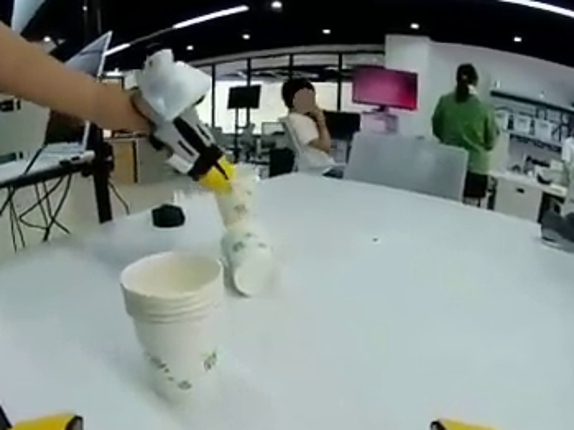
Q: Okay, and how long is the cup at (191, 325)? Use metres.
A: 0.109 meters.
Q: Does the cup at (191, 325) fit in 0.1 meters of space side to side?
A: Yes.
